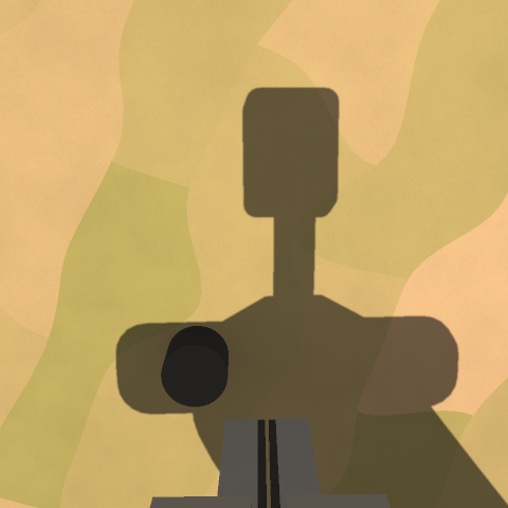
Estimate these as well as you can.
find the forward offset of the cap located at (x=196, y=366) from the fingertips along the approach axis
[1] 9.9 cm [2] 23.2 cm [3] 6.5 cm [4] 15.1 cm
[1] 9.9 cm
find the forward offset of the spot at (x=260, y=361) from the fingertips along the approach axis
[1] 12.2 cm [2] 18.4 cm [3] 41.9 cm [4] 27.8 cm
[1] 12.2 cm
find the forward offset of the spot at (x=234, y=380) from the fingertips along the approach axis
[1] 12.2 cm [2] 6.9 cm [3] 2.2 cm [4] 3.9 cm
[1] 12.2 cm
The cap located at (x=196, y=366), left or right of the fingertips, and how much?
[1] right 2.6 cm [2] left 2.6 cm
[2] left 2.6 cm
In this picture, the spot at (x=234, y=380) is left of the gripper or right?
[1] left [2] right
[1] left
